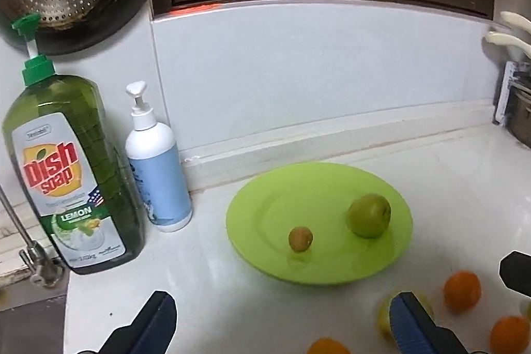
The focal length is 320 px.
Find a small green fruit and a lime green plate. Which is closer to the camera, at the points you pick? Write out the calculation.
Small green fruit: at (368, 215), depth ≈ 33.4 cm
Lime green plate: at (299, 194), depth ≈ 43.2 cm
Compare the depths: 33.4 < 43.2
Closer to the camera: small green fruit
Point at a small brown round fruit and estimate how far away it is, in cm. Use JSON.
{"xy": [299, 236], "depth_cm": 33.7}
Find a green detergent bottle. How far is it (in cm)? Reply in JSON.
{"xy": [72, 173], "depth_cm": 25.7}
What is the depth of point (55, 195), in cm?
25.9
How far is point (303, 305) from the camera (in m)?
0.299
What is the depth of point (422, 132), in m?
0.571
